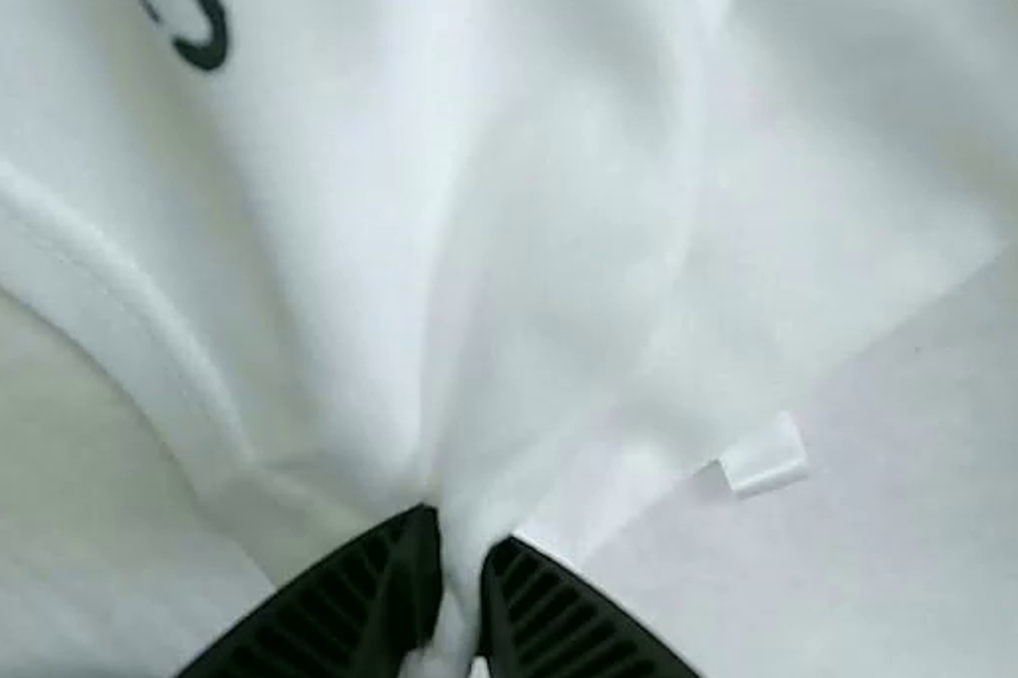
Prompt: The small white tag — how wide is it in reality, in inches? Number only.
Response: 0.5

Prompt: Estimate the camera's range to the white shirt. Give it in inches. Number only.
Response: 5.6

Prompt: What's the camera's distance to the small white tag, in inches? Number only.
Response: 6.0

